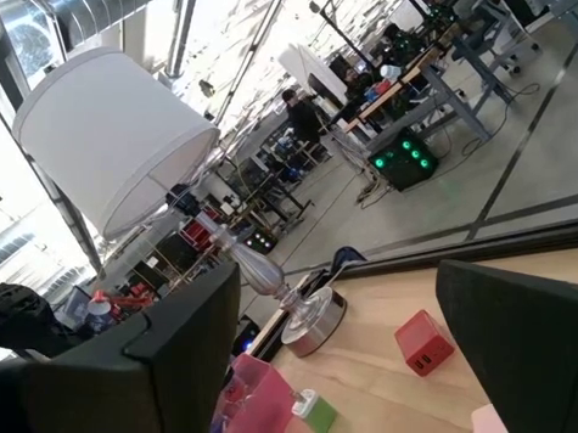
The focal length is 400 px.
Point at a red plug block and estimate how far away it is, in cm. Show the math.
Position in the image: (425, 348)
Opposite edges: (405, 324), (439, 363)
Apparent size = √((439 - 405)² + (363 - 324)²) = 52 px
True size ≈ 5.4 cm
Depth = focal length · true size / apparent size = 400 · 5.4 / 52 = 41.5 cm
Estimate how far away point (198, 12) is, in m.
3.95
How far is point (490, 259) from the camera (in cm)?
45.6
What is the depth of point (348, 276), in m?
0.75
